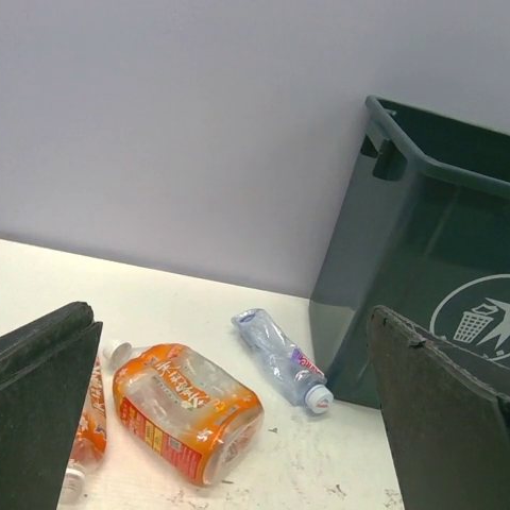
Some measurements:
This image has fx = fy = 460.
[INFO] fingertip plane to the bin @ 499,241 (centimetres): 21.7
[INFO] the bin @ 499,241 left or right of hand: right
